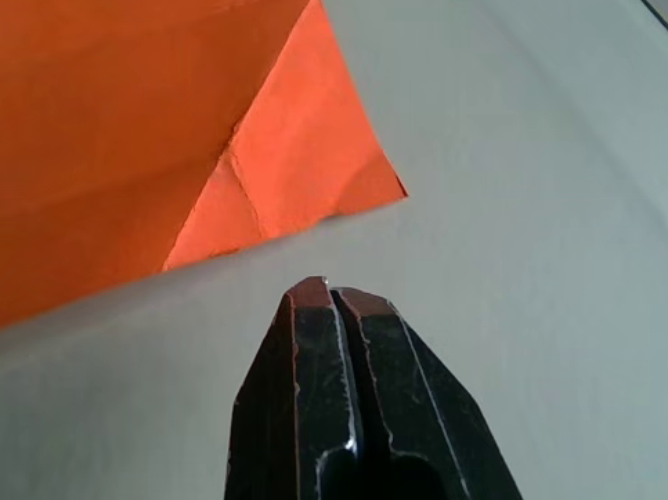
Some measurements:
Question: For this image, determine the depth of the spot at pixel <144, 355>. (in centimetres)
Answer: The depth is 12.0 centimetres.

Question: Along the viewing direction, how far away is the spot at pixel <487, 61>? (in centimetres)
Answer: The depth is 17.6 centimetres.

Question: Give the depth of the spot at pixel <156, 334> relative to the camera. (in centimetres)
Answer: I'd say 12.2 centimetres.

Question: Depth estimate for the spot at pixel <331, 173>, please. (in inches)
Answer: Roughly 5.8 inches.

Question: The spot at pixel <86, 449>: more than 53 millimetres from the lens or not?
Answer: Yes

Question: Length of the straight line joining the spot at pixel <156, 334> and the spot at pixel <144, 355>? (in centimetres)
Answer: About 0.5 centimetres, straight-line.

